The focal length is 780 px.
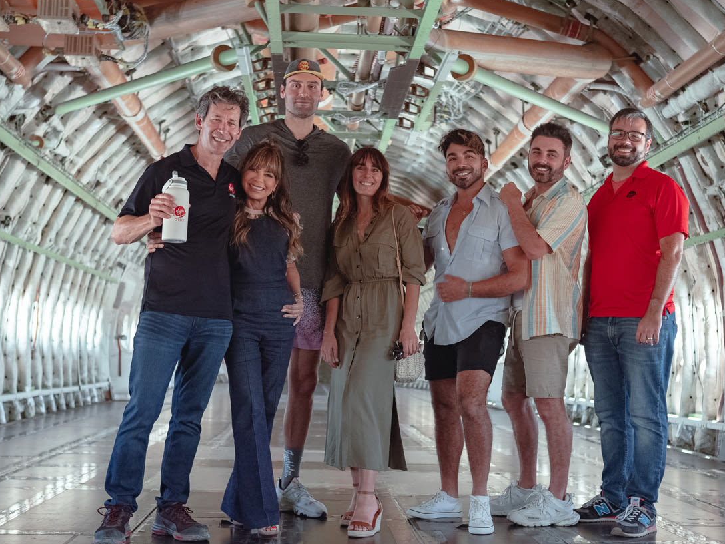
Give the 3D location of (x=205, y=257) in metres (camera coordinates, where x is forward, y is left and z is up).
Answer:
(3.50, 0.70, 0.07)

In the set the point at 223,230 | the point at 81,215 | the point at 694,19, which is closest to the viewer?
the point at 223,230

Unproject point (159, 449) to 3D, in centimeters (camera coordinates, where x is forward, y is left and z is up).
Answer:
(691, 179, -157)

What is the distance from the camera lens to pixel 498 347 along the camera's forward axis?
3957 mm

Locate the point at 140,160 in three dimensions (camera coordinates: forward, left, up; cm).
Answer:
(1233, 350, 175)

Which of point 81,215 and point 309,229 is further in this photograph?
point 81,215

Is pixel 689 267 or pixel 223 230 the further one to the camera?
pixel 689 267

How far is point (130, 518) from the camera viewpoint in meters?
3.69

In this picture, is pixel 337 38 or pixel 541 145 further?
pixel 337 38

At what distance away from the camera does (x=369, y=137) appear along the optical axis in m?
10.1

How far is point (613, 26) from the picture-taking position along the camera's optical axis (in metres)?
7.86

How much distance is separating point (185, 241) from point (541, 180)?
1.98 metres

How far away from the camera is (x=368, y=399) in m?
3.81

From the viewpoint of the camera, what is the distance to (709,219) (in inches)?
307

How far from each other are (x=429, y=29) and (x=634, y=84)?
2.56 metres

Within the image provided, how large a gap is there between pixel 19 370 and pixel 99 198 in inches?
108

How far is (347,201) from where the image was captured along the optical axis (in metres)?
4.07

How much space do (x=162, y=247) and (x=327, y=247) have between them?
102 centimetres

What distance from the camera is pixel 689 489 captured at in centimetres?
540

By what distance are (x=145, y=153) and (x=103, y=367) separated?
465 cm

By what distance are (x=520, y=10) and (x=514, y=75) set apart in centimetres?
198

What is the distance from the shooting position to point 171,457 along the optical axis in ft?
11.6

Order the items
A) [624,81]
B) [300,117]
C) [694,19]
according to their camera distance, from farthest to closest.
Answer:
[624,81]
[694,19]
[300,117]
